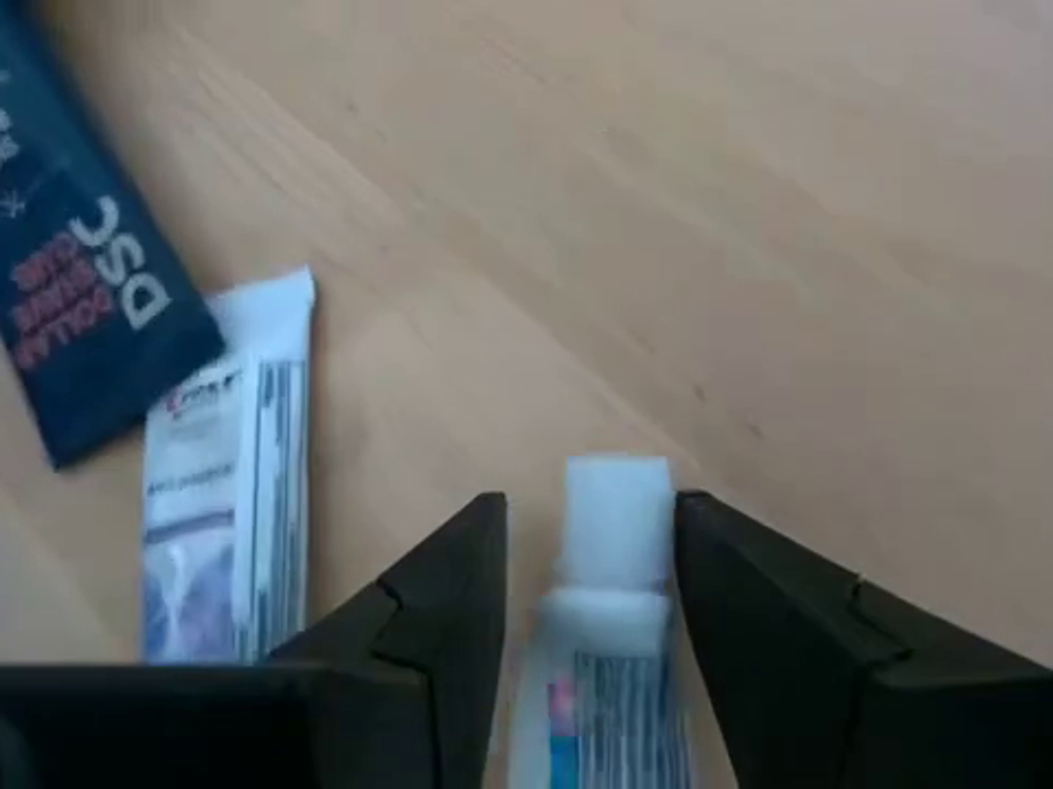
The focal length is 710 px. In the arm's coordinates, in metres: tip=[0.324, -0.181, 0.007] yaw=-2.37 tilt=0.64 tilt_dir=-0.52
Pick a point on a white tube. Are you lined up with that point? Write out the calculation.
White tube: pixel (608, 636)
Spot straight below the gripper: (590, 521)
Offset right in the image ≈ 0.002 m
Offset up in the image ≈ -0.018 m
Image right, in the arm's axes = (cos(yaw), sin(yaw)) = (cos(-2.37), sin(-2.37)) = (-0.717, -0.697)
Image up, in the arm's axes = (-sin(yaw), cos(yaw)) = (0.697, -0.717)
Move = offset right × image right + offset up × image up = 0.002 × (-0.717, -0.697) + (-0.018) × (0.697, -0.717) = (-0.014, 0.012) m
New position = tip + move = (0.324, -0.181) + (-0.014, 0.012) = (0.310, -0.169) m
Distance to move = √((-0.014)² + 0.012²) = 0.018 m
Lined up (within 0.02 m)? 0.018 < 0.02, so yes
